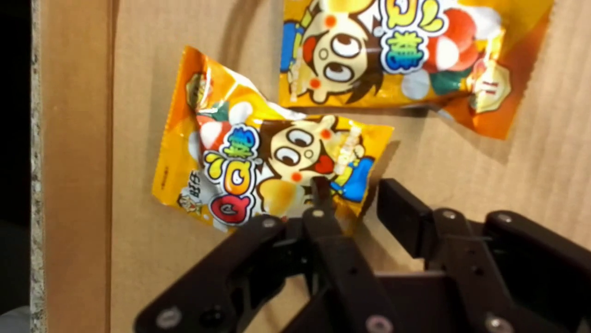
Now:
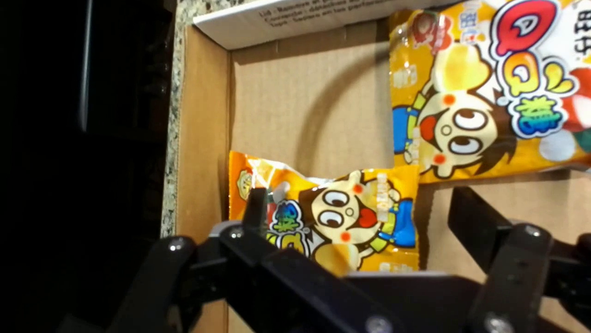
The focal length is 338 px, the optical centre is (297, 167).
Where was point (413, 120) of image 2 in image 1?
[298, 38]
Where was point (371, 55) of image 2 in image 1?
out of view
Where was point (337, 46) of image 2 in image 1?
out of view
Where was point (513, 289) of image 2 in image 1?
on the gripper
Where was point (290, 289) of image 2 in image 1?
on the gripper
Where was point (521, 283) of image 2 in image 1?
on the gripper
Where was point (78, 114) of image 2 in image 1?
out of view
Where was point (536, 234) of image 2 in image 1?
on the gripper
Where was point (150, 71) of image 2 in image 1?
out of view
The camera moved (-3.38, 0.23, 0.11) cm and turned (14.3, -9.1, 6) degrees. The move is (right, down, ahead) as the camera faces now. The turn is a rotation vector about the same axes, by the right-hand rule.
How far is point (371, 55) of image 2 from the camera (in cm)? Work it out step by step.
Match in image 1: out of view, so can't triangulate
Depth by eye ≈ 18.8 cm
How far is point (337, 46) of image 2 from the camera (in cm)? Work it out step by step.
Match in image 1: out of view, so can't triangulate
Depth by eye ≈ 19.7 cm
